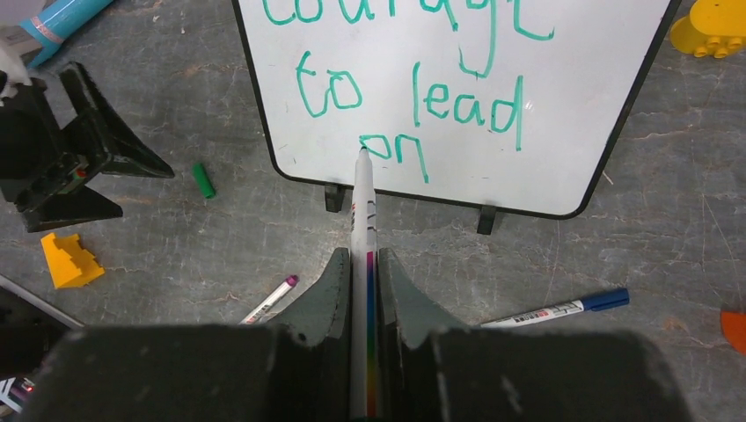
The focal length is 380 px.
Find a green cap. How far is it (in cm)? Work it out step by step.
Pixel: (204, 179)
Edge pixels: (195, 163), (211, 198)
Size in pixels = sqrt((211 - 195)^2 + (198 - 163)^2) = 38 px
Physical size ≈ 4.7 cm
Depth = focal length * physical size / size in pixels = 380 * 4.7 / 38 = 47.0 cm
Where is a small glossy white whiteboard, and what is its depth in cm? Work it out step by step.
Pixel: (571, 133)
Edge pixels: (259, 109), (628, 109)
Size in pixels = 628 - 259 = 369 px
Physical size ≈ 29.7 cm
Depth = focal length * physical size / size in pixels = 380 * 29.7 / 369 = 30.6 cm
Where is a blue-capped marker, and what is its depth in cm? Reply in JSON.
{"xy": [564, 309], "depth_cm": 34.4}
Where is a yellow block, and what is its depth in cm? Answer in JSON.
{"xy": [70, 258], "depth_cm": 43.3}
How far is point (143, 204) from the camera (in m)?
0.456
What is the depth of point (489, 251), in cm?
37.2
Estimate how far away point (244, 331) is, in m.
0.034
